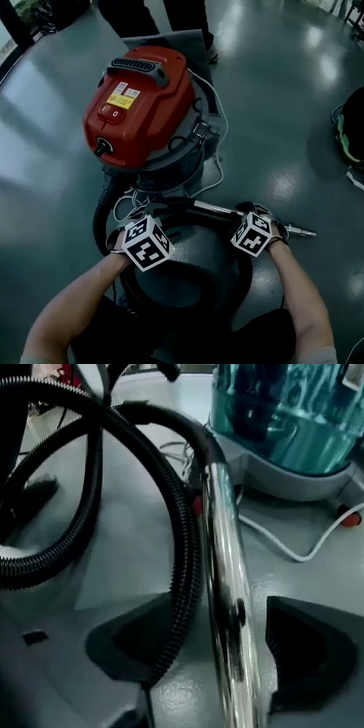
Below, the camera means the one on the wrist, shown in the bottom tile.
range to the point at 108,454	43 centimeters.
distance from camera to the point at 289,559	22 centimeters.
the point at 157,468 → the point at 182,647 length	23 centimeters.
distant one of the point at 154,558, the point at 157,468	The point at 154,558.
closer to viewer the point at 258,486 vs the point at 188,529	The point at 188,529.
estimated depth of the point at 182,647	20 centimeters.
